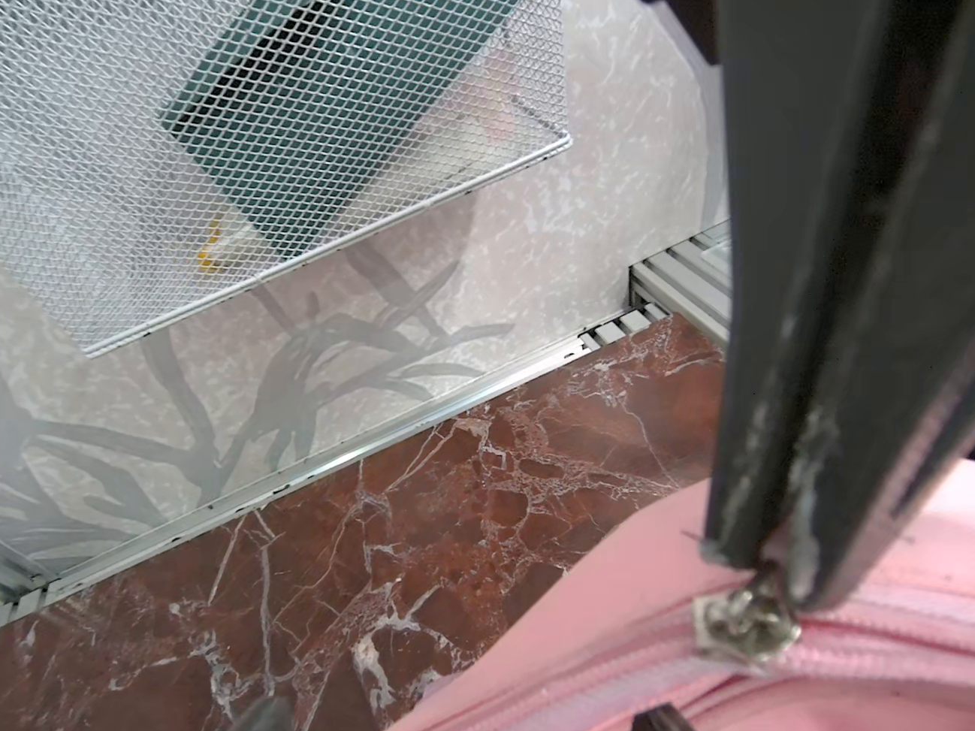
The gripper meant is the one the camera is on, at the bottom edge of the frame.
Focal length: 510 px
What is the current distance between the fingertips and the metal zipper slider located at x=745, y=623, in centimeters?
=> About 5.4 centimeters.
